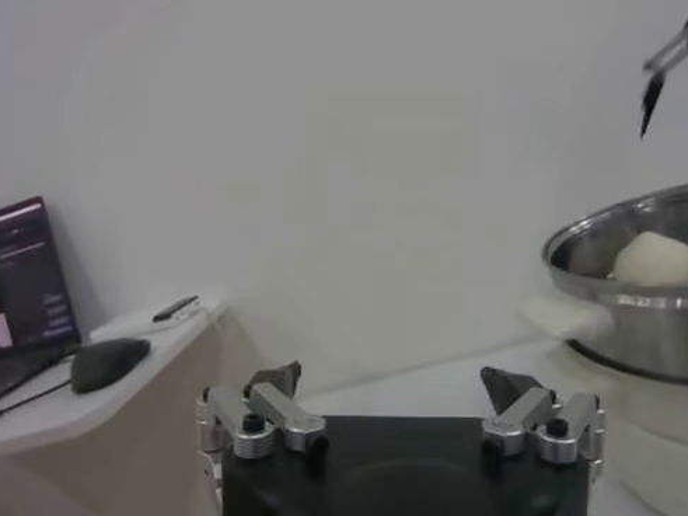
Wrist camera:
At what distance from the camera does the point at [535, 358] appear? Estimated at 663 mm.
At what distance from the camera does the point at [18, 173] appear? Estimated at 793 mm.
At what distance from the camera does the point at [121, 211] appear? Estimated at 779 mm.
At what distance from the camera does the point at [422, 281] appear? Estimated at 730 mm.
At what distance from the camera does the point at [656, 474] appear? Estimated at 351 mm.
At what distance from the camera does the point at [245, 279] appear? Estimated at 773 mm.
